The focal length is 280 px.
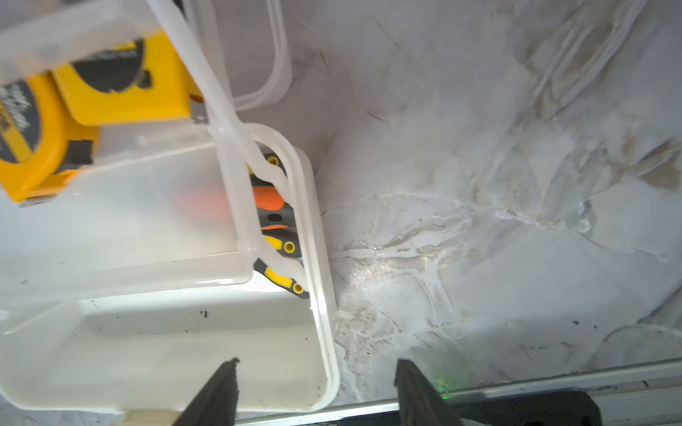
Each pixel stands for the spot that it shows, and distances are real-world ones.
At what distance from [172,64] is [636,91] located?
0.802ft

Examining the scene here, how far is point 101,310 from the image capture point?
255 millimetres

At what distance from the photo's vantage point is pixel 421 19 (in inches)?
6.93

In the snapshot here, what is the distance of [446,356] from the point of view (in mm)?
224

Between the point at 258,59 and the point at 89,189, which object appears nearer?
the point at 89,189

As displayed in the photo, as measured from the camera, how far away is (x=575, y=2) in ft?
0.553

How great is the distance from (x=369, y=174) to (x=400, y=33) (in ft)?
0.274

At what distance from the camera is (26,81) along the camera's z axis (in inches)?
4.23

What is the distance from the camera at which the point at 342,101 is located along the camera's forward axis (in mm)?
190

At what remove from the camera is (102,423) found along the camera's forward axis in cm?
28.8

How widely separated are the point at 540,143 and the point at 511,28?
2.62 inches

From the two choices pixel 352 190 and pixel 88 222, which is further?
pixel 352 190

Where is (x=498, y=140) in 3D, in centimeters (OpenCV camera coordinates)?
(10.0, -4.3, 18.7)

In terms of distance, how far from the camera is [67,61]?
97 millimetres

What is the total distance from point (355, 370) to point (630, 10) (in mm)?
281

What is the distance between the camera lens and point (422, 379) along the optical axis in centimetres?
8.3

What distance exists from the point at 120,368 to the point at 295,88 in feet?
0.835

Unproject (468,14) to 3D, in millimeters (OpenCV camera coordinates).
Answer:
(75, -110, 174)

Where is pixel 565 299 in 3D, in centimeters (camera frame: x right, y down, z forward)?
(15.5, 5.6, 20.5)

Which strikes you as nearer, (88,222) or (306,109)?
(88,222)

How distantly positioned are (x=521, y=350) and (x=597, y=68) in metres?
0.180
